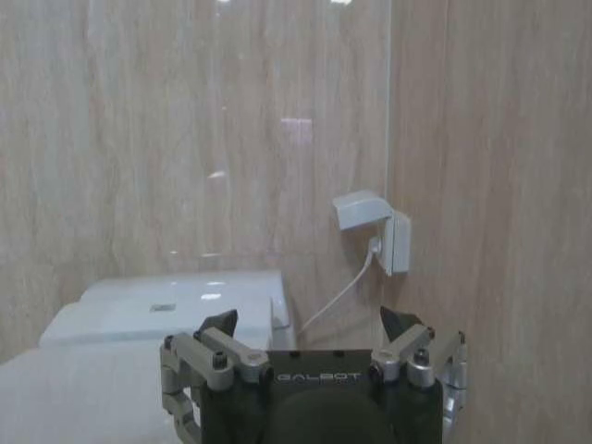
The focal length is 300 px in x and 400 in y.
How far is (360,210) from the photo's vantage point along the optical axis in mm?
584

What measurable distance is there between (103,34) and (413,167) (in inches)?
26.01

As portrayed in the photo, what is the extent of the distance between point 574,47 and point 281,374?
1.138ft

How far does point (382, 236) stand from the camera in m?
0.62

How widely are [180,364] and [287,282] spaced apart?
0.58m

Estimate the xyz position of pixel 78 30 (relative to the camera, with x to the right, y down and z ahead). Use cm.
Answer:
(-45.3, -30.1, 60.8)

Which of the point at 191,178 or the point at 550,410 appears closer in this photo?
the point at 550,410

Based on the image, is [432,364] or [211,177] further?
[211,177]

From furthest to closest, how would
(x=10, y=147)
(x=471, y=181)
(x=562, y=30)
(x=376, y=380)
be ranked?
(x=10, y=147)
(x=471, y=181)
(x=562, y=30)
(x=376, y=380)

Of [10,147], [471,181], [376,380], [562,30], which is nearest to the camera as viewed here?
[376,380]

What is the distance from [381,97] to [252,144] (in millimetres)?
298

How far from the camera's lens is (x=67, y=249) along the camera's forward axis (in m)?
0.69

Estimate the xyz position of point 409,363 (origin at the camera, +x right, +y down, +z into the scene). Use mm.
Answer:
(47, 43, 126)

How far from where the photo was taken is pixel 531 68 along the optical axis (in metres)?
0.32

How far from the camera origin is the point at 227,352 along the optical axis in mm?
132

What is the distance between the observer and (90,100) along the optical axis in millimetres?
639

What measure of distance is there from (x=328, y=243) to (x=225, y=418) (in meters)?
0.61

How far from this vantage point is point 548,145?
0.981 ft

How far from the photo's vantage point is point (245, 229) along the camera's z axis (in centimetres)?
70.0

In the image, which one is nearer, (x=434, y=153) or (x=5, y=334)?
(x=434, y=153)

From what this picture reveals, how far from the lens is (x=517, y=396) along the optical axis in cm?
33.9

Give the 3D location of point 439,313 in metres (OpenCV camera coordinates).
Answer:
(0.232, 0.107, 0.492)

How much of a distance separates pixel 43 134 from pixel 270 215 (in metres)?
0.51
